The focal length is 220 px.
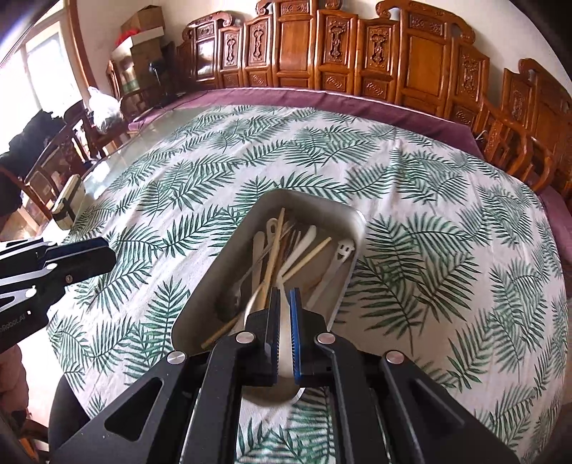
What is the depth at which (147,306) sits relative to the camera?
0.234 metres

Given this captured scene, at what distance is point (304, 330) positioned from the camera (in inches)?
3.42

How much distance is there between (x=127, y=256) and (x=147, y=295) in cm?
9.6

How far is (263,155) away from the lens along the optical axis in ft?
1.304

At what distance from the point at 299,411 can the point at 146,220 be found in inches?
14.25

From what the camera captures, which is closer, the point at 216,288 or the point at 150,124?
the point at 216,288

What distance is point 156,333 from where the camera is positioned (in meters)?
0.213

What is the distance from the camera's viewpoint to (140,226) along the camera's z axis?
0.321 meters

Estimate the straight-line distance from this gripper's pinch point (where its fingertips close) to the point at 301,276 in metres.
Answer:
0.114

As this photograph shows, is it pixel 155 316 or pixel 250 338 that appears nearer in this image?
pixel 250 338

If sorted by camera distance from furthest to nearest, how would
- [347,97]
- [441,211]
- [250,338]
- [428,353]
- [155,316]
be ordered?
[347,97] > [441,211] > [155,316] > [428,353] > [250,338]

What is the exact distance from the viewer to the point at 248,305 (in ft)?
0.718

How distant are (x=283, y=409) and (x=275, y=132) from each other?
49.5 centimetres

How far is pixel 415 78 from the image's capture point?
0.707 metres

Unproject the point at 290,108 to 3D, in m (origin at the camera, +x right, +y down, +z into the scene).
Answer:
(0.018, -0.373, 0.541)

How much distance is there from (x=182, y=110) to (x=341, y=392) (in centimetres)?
95.2

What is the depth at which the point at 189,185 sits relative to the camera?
1.213ft

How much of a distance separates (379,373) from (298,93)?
1.185 metres

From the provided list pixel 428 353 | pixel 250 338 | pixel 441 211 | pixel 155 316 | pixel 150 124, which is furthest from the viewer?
pixel 150 124

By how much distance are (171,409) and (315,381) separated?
1.95 inches

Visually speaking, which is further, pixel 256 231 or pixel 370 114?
pixel 370 114

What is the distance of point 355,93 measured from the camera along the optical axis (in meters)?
0.921

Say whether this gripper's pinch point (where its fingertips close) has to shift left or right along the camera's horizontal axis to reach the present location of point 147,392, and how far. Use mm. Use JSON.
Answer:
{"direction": "left", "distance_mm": 46}

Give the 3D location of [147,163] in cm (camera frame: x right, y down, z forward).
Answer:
(-34.4, -19.4, 45.0)

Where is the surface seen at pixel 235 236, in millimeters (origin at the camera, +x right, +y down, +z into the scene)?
(-51, -5, 224)

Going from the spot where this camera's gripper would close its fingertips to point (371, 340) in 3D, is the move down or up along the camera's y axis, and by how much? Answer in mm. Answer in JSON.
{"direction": "down", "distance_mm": 64}

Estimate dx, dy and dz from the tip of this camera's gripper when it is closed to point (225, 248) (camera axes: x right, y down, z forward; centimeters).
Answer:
(-6.0, -2.9, 8.3)
